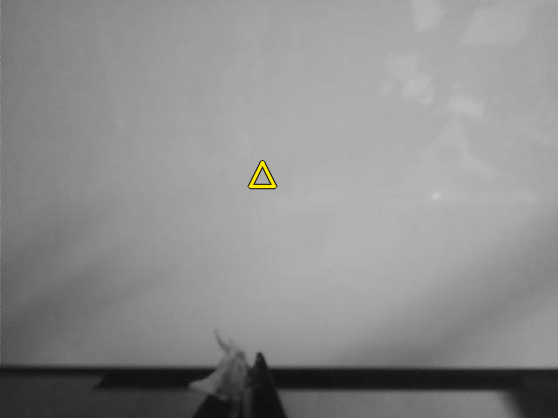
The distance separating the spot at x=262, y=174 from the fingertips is 38 centimetres.
